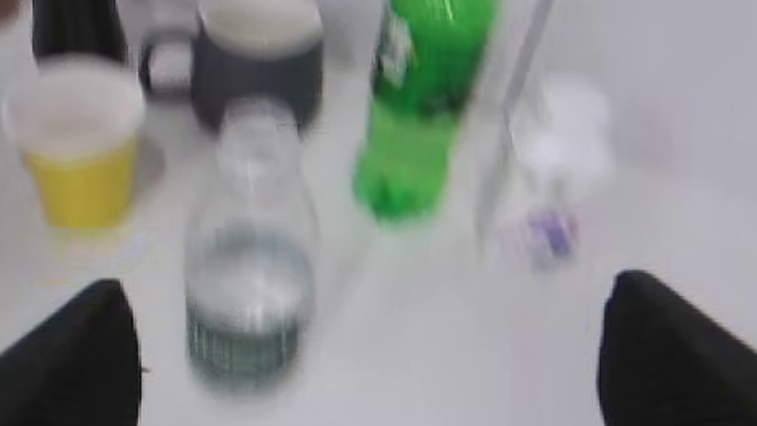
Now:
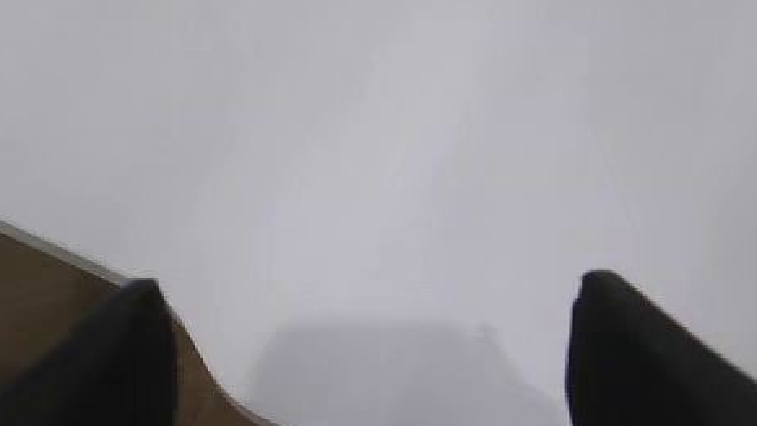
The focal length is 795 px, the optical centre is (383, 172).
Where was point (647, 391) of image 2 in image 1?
on the gripper
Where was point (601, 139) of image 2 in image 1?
out of view
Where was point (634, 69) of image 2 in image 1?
out of view
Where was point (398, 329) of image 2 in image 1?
out of view
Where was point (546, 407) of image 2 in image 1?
out of view
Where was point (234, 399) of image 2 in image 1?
out of view
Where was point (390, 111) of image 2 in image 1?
out of view
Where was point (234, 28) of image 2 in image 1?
out of view
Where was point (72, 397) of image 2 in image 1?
on the gripper
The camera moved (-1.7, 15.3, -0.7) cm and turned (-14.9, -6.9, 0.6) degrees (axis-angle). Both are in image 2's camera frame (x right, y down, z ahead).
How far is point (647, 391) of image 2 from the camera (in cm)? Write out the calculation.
In image 1: it moves with the camera, so can't triangulate
Depth ~ 9.1 cm
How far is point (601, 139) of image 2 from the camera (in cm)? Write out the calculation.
In image 1: out of view, so can't triangulate
Depth ~ 32.0 cm
